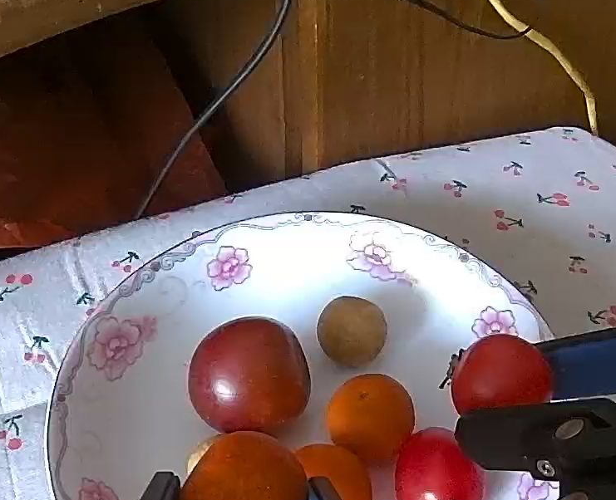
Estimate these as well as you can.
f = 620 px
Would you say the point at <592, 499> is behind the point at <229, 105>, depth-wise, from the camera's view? Nope.
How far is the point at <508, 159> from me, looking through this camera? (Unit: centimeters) Depth: 33.2 centimeters.
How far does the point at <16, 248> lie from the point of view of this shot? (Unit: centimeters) 27.8 centimeters, roughly.
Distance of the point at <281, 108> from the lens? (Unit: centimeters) That's 33.6 centimeters.
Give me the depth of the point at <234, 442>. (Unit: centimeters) 14.0 centimeters.
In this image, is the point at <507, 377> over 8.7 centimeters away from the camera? Yep.
